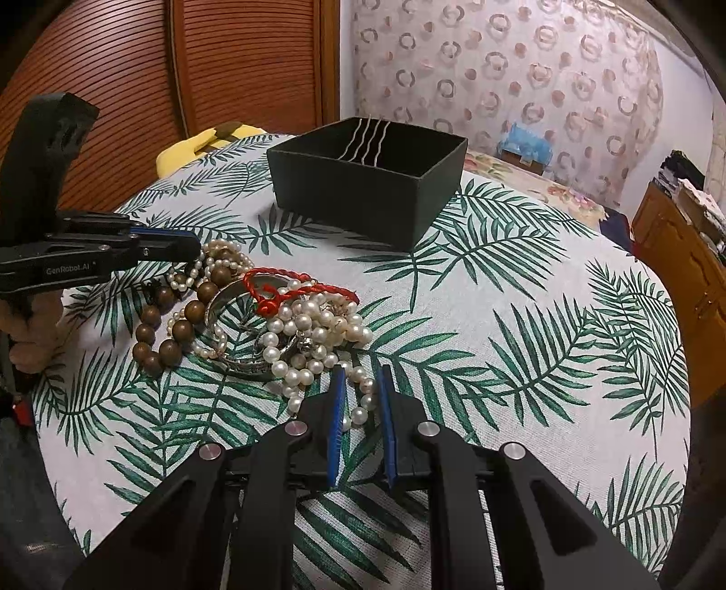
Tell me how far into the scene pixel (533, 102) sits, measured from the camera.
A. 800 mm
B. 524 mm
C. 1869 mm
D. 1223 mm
D

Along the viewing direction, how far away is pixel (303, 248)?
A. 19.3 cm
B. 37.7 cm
A

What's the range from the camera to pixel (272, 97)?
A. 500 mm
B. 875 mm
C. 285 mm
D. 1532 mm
B

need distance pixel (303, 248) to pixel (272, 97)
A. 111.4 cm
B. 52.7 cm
A

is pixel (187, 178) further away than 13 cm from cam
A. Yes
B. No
A

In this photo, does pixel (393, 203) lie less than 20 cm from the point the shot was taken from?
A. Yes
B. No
A

